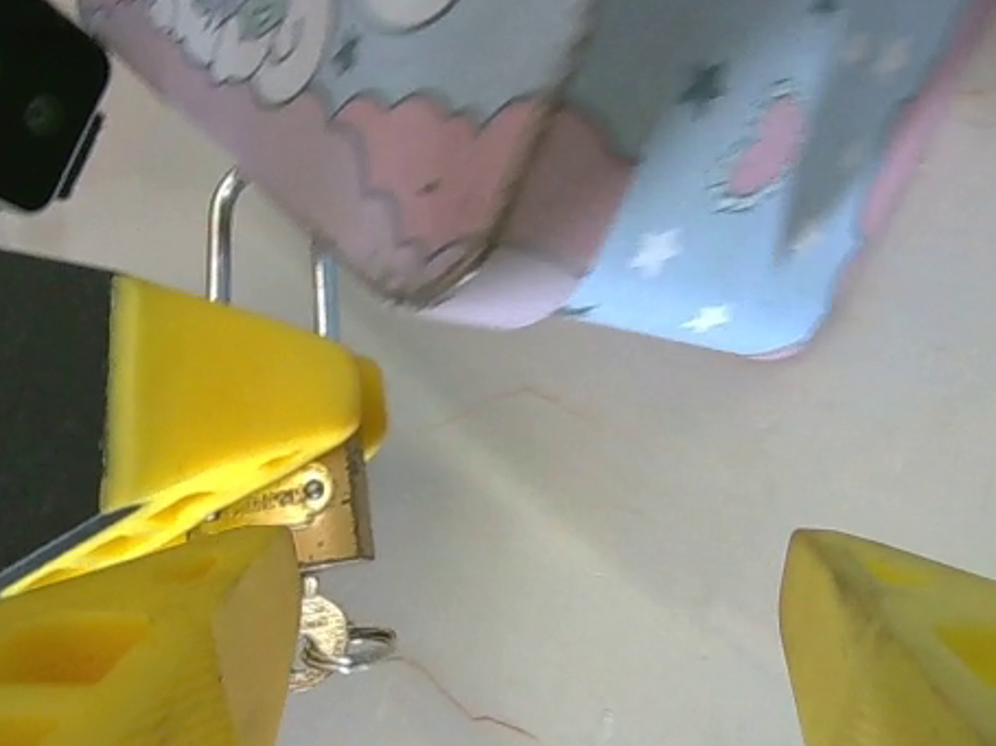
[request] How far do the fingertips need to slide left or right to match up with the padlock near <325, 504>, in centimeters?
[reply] left by 3 cm
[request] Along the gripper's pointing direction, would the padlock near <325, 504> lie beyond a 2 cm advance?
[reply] yes
